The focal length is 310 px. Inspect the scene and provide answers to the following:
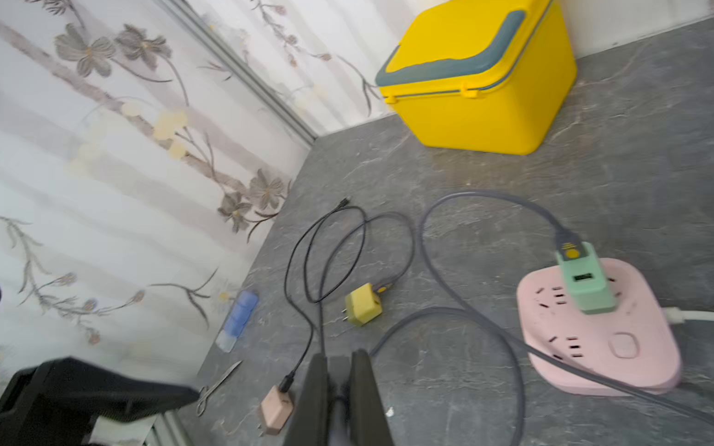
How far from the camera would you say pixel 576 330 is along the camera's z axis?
0.282 m

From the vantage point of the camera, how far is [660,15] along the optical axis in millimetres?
403

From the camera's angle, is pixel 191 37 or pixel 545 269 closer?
pixel 545 269

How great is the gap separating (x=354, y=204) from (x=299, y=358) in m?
0.274

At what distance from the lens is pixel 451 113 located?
43.0 cm

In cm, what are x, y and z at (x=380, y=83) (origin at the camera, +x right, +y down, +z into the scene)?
(3.5, -20.2, 46.8)

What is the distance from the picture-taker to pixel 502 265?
378 millimetres

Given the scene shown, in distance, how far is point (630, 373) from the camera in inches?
9.95

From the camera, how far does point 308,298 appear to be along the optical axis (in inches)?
22.03

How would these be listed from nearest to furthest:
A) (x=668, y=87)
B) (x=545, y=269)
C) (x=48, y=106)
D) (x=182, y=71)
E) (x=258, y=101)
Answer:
(x=545, y=269) < (x=668, y=87) < (x=48, y=106) < (x=182, y=71) < (x=258, y=101)

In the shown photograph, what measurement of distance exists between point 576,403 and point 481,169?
27.6 cm

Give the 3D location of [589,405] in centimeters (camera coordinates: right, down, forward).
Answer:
(18.8, 13.8, 28.1)

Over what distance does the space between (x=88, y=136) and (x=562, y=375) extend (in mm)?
815

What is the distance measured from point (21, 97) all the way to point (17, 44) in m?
0.090

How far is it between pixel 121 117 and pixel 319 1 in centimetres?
47.0

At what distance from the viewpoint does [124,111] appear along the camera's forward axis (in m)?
0.614

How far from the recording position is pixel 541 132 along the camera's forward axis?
40.7 cm

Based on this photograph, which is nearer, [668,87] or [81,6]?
[668,87]

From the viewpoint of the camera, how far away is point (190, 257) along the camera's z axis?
28.33 inches

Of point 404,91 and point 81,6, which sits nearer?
point 404,91

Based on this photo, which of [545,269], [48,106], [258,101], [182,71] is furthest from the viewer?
[258,101]

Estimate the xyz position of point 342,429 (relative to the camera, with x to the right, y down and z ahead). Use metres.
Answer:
(-0.004, 0.042, 0.072)

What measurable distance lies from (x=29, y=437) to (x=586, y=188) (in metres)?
0.490
